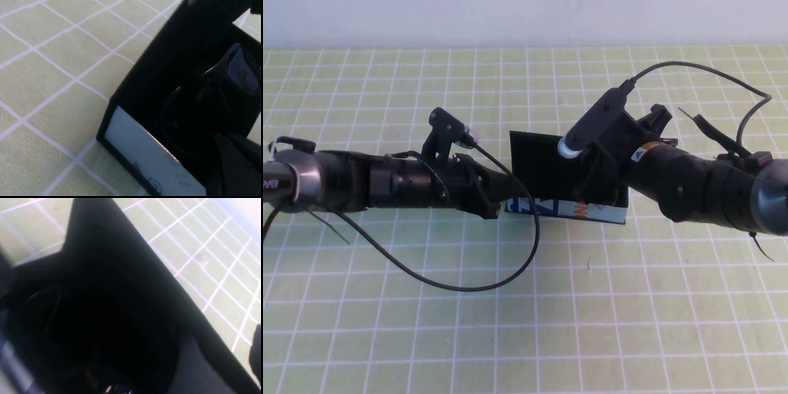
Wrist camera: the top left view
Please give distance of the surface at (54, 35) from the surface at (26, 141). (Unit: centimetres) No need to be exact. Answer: 10 cm.
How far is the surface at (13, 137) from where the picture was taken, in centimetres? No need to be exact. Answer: 14 cm.
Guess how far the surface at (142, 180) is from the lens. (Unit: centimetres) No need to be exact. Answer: 14 cm.
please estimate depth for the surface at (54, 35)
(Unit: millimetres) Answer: 206 mm.
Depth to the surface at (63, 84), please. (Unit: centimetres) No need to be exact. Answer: 18 cm.
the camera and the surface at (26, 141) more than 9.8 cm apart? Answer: Yes.
